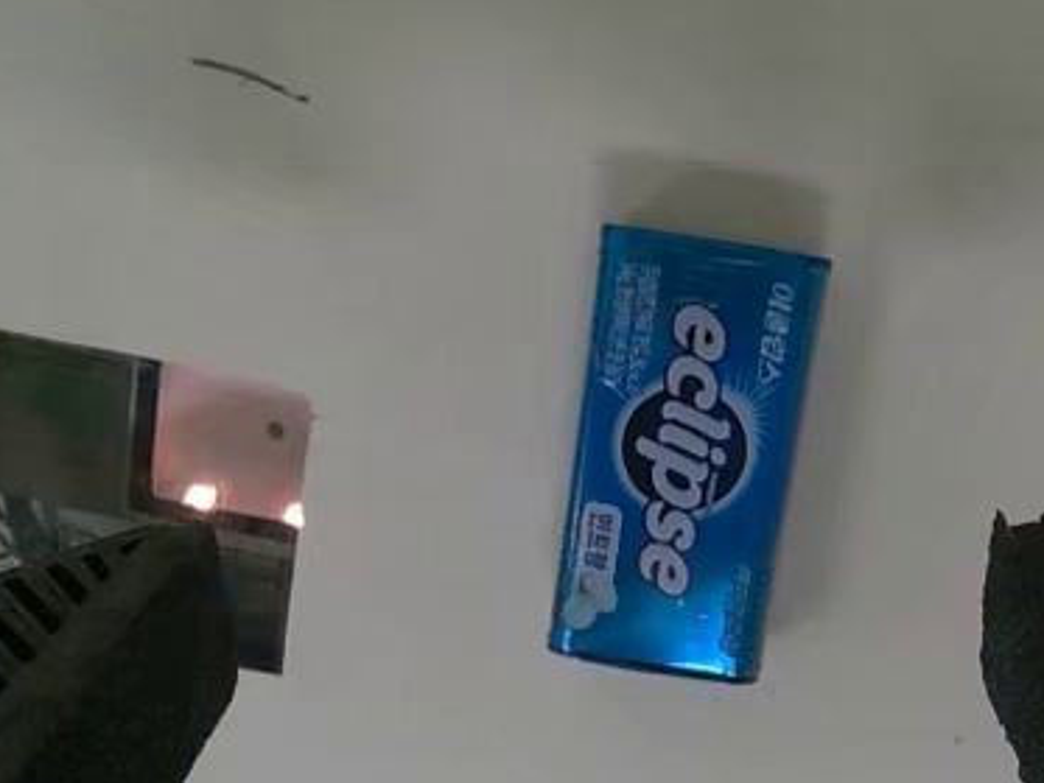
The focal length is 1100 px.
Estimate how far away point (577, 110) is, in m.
0.20
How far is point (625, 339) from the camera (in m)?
0.19
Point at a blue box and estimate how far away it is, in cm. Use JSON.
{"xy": [701, 322], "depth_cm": 19.0}
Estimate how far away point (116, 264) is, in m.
0.22
